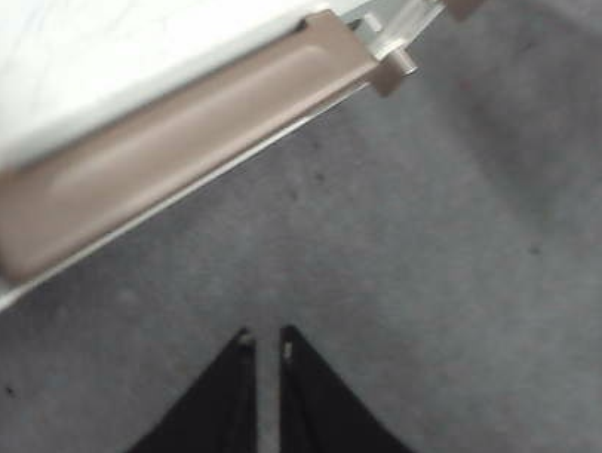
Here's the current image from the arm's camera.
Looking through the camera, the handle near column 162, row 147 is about 18.3 cm away.
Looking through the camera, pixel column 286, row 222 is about 41.1 cm away.
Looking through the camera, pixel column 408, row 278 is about 43.2 cm away.
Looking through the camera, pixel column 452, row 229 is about 46.0 cm away.
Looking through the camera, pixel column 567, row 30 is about 58.4 cm away.
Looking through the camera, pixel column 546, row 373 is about 44.9 cm away.
